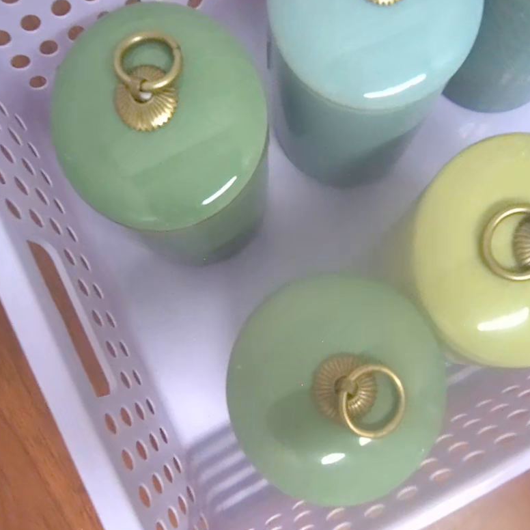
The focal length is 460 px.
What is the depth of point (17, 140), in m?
0.225
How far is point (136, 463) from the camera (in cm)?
18.8
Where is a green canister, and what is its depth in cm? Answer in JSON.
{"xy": [156, 105], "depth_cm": 16.0}
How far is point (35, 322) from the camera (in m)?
0.171
